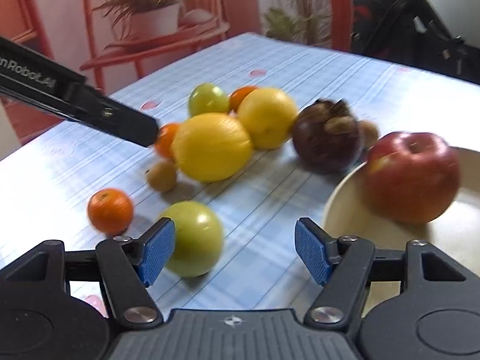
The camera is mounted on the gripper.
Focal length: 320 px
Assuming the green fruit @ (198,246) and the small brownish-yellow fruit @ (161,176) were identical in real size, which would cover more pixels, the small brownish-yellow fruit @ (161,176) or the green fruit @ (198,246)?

The green fruit

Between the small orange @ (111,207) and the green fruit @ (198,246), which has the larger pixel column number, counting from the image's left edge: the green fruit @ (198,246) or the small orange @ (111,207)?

The green fruit

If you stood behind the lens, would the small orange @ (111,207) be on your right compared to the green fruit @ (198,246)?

No

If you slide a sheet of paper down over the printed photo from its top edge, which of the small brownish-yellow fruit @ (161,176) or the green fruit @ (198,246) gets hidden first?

The small brownish-yellow fruit

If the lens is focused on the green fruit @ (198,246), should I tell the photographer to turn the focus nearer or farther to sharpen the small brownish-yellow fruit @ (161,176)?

Farther

